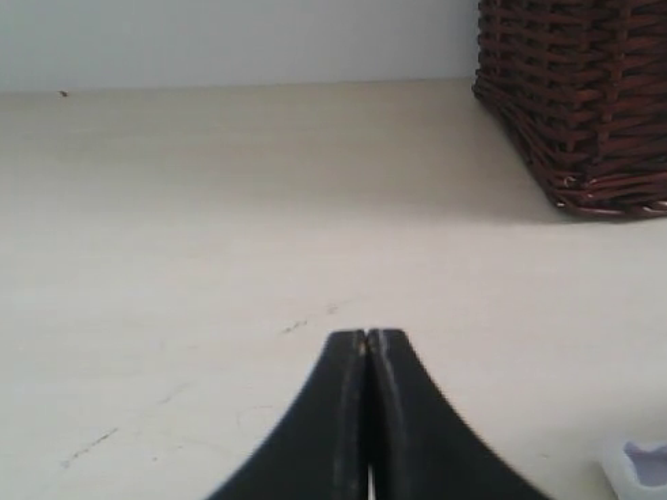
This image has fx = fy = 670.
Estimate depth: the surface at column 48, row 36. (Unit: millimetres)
Roughly 639 millimetres from the viewpoint.
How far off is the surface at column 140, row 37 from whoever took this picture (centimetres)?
64.1 centimetres or so.
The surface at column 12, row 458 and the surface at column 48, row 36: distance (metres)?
About 0.448 metres, straight-line.
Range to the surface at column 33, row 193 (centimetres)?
I'd say 51.9 centimetres.
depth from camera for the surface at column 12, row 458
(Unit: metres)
About 0.329 metres.
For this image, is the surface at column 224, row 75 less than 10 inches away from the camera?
No
